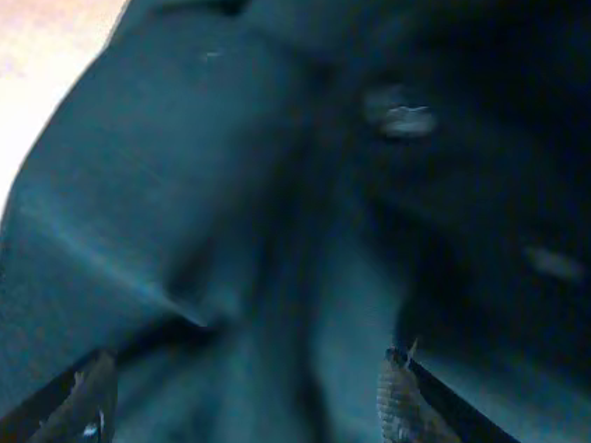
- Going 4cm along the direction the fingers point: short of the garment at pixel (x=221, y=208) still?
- yes
